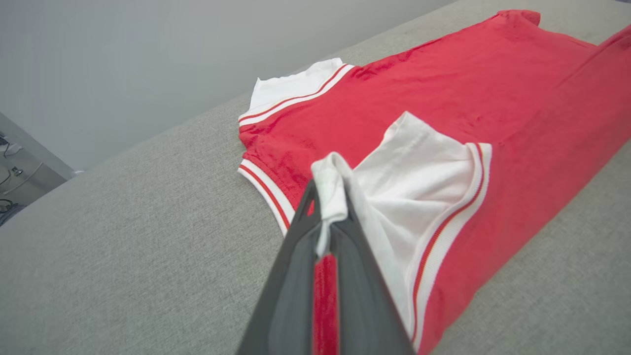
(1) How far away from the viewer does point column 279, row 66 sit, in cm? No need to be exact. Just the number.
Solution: 59
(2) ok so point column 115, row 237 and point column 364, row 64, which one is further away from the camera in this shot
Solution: point column 364, row 64
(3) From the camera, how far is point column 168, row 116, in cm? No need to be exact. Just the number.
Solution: 54
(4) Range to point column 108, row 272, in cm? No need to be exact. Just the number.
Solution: 19
